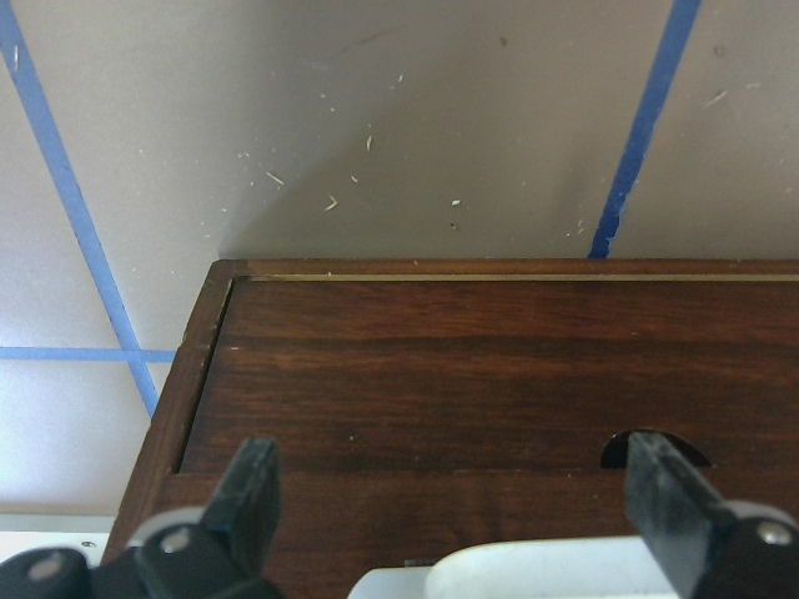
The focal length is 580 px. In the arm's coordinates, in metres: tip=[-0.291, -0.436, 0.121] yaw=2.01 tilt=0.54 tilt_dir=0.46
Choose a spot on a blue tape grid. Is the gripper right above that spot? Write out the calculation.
Blue tape grid: at (658, 75)
Where the gripper would land: (435, 187)
Offset right in the picture ≈ 0.084 m
Offset up in the picture ≈ 0.047 m
Picture right, in the arm's axes = (cos(yaw), sin(yaw)) = (cos(2.01), sin(2.01)) = (-0.425, 0.905)
Picture up, in the arm's axes = (-sin(yaw), cos(yaw)) = (-0.905, -0.425)
Move = offset right * picture right + offset up * picture up = 0.084 * (-0.425, 0.905) + 0.047 * (-0.905, -0.425) = (-0.078, 0.056) m
Target = tip + move = (-0.291, -0.436) + (-0.078, 0.056) = (-0.369, -0.380) m
Length of the move = sqrt((-0.078)^2 + 0.056^2) = 0.096 m
Lined up (within 0.02 m)? 0.096 >= 0.02, so no
